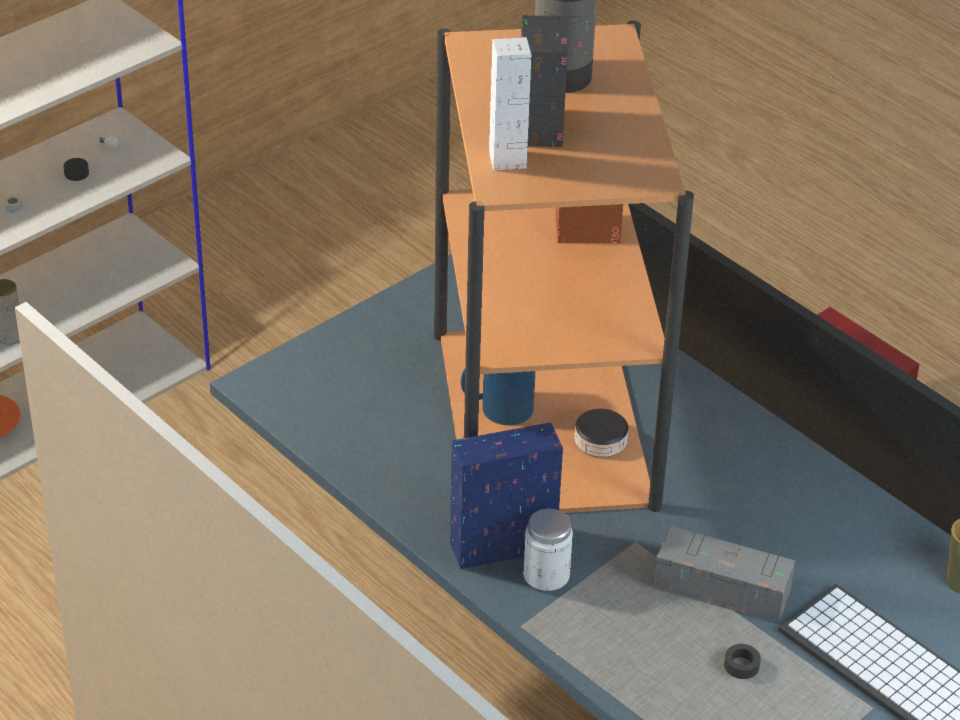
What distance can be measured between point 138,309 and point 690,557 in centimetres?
210.7

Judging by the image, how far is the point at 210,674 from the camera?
3.37 metres

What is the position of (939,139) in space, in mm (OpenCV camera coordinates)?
(1160, -557, 5660)

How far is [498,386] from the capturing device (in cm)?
357.4

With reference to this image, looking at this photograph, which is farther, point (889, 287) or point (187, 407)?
point (889, 287)

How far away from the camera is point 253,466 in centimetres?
470.2

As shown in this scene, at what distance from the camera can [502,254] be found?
3480 millimetres

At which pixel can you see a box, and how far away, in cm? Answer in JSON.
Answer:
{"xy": [501, 491], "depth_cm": 330.8}

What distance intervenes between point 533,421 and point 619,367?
0.657 ft

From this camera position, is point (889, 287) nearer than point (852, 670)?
No

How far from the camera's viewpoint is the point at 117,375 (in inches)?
192.67

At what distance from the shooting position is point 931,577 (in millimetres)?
3400

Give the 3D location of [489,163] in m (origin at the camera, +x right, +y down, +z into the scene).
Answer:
(0.013, -0.276, 3.153)

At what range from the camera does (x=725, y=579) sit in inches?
130.02

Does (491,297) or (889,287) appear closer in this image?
(491,297)

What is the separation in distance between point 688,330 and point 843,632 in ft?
2.44

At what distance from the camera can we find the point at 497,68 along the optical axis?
9.939 feet

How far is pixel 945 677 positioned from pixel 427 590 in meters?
1.44
